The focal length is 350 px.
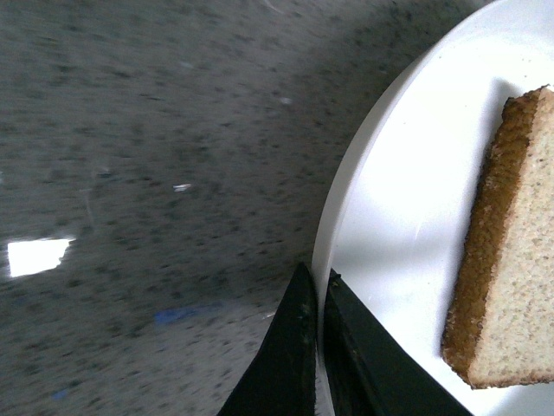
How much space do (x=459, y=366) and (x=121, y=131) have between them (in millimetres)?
132

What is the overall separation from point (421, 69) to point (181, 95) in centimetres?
6.2

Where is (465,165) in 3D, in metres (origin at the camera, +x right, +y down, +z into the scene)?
(0.067, -0.017, 0.121)

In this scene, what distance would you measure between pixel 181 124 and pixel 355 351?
0.227 feet

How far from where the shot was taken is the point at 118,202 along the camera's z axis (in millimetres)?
87

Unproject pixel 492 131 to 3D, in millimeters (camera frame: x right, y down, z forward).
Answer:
(78, -30, 124)

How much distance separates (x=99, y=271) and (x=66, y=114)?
0.039m

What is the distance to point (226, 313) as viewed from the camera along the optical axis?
0.353ft

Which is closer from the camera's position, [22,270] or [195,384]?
[22,270]

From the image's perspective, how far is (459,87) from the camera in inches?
4.44

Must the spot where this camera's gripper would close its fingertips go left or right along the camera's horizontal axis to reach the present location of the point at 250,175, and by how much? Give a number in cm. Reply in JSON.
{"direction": "left", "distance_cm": 1.8}

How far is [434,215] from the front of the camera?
0.392 feet

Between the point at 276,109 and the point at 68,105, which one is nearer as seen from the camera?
the point at 68,105

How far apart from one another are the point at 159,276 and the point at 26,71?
0.057 meters

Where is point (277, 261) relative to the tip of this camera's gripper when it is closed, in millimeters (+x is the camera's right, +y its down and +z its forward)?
(-10, -3, 11)

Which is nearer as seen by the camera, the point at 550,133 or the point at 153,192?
the point at 153,192

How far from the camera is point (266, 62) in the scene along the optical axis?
10.0 cm

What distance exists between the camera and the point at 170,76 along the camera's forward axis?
8.8cm

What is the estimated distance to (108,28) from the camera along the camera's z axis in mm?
80

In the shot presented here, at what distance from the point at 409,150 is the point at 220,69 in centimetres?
6.3

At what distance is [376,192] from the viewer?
10.8cm

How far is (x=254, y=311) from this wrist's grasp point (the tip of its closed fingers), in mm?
24

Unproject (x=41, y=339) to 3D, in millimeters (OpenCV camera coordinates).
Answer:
(-58, 31, 84)

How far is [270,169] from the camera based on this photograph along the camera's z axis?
0.106 meters

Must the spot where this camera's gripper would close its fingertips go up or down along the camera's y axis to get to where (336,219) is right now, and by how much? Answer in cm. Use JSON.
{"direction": "up", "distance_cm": 1.7}
